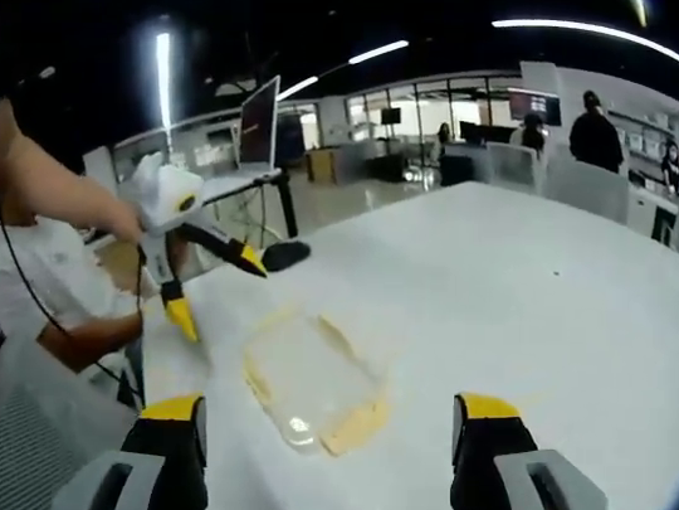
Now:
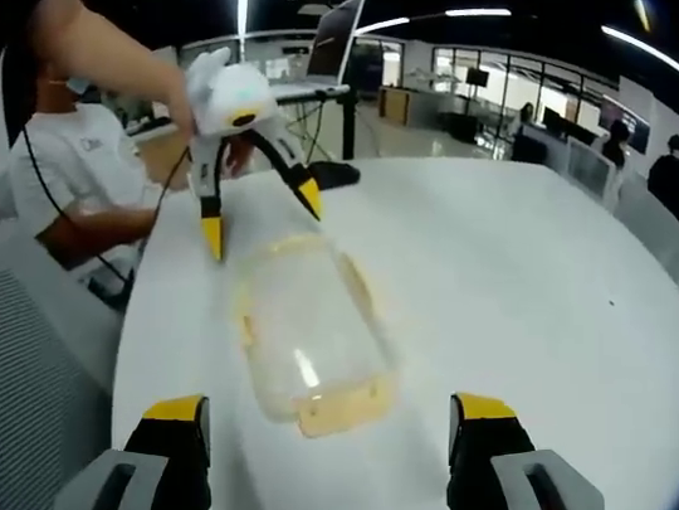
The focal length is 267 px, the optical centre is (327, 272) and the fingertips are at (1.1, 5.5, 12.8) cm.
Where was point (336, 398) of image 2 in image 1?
[350, 419]
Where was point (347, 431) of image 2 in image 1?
[365, 440]
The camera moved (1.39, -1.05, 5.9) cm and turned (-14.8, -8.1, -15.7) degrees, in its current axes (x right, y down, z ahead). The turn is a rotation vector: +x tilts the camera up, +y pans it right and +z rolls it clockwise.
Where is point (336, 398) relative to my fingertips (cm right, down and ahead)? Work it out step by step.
Match in image 1: (350, 419)
Lens distortion: too large to triangulate
Depth ~ 17.3 cm
Right of the camera ~ 0.6 cm
Down from the camera ~ 8.9 cm
From the fingertips = (right, down, depth) - fingertips = (0.6, 8.9, 17.3) - (1.1, 5.5, 12.8) = (-0.5, 3.4, 4.5) cm
Would the fingertips close on that exact spot? no
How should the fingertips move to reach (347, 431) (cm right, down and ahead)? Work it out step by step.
Match in image 1: (365, 440)
Lens distortion: too large to triangulate
Depth ~ 15.5 cm
Right of the camera ~ 1.3 cm
Down from the camera ~ 10.6 cm
From the fingertips = (right, down, depth) - fingertips = (1.3, 10.6, 15.5) - (1.1, 5.5, 12.8) = (0.2, 5.1, 2.7) cm
Would the fingertips close on that exact spot? no
